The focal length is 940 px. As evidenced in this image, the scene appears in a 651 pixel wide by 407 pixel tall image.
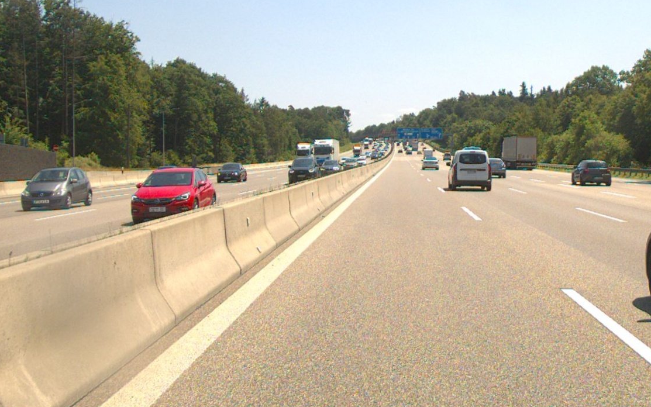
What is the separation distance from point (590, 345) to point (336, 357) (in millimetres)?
2097

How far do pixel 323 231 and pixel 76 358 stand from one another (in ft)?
42.0

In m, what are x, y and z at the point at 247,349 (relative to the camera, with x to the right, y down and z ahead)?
(-0.59, 1.08, 7.48)

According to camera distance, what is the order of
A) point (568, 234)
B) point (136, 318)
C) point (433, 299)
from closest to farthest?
point (136, 318) → point (433, 299) → point (568, 234)

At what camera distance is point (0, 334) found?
534cm

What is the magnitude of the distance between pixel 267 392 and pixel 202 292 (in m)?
3.69

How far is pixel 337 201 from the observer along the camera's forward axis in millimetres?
29867

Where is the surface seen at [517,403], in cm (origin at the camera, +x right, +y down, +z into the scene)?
(119, 118, 581)

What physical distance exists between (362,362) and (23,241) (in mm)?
17296

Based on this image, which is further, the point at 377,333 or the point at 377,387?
the point at 377,333

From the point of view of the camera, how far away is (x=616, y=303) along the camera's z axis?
32.0 feet

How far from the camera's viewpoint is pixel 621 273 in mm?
12110

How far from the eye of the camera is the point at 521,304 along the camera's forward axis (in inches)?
376

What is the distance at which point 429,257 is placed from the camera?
1420 centimetres

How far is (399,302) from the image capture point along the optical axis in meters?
9.87

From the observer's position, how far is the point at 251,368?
6.91 m

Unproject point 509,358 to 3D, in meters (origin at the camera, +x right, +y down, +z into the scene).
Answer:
(1.40, 1.12, 7.14)

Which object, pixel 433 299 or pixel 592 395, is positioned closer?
pixel 592 395

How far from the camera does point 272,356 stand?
7.29 m

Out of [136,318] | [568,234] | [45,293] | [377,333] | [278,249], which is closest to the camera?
[45,293]

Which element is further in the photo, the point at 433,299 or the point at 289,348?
the point at 433,299

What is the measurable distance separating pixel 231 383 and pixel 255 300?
3551mm

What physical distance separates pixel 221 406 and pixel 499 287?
5.65m
